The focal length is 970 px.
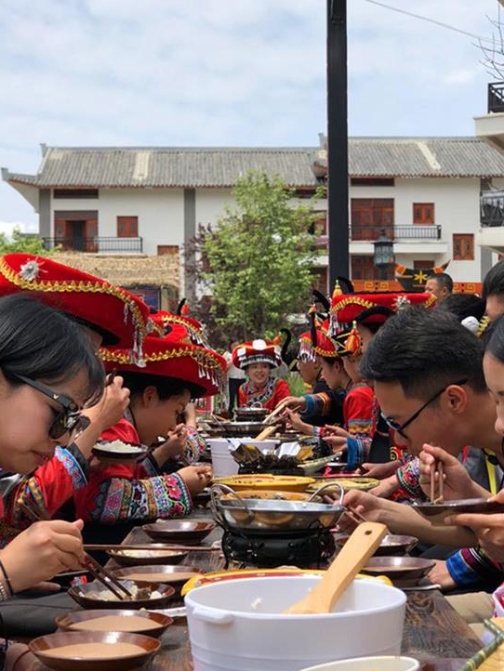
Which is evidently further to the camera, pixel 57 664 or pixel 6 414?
pixel 6 414

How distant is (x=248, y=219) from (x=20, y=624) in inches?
1141

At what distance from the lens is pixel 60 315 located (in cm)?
236

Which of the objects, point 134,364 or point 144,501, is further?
point 134,364

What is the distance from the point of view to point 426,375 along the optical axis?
3.25m

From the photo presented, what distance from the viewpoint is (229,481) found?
3102mm

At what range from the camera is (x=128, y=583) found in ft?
7.24

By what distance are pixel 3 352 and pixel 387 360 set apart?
59.5 inches

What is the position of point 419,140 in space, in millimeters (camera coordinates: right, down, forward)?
(7603, -8826, 44212)

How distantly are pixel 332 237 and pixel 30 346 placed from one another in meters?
6.38

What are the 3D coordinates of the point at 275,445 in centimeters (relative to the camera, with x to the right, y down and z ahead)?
(10, 48, 424)

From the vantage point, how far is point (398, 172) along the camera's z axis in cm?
4088

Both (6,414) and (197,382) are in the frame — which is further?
(197,382)

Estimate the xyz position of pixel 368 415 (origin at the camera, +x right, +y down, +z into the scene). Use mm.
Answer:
(781, 539, 6530)

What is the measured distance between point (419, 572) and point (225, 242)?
94.5ft

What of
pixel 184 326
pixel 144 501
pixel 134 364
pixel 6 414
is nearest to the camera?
pixel 6 414

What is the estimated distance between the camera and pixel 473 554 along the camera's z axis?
3031mm

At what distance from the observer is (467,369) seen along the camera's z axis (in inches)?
129

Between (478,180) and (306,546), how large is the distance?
4060cm

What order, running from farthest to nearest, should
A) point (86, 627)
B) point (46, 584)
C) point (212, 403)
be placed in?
point (212, 403)
point (46, 584)
point (86, 627)

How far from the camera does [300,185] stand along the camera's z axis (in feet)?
133

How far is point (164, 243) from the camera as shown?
132 ft

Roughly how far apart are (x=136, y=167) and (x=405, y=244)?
12.1 m
